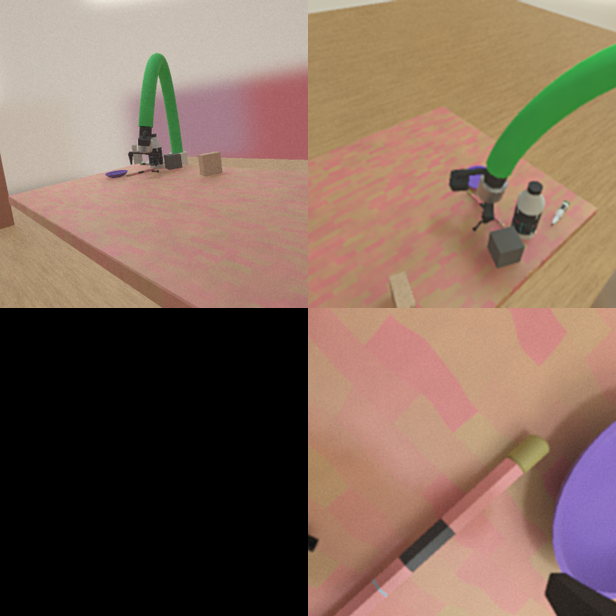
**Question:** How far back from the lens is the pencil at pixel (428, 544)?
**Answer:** About 4.6 inches.

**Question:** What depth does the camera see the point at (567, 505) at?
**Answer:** About 5.8 inches.

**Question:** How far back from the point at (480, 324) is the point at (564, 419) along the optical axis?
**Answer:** About 0.9 inches.

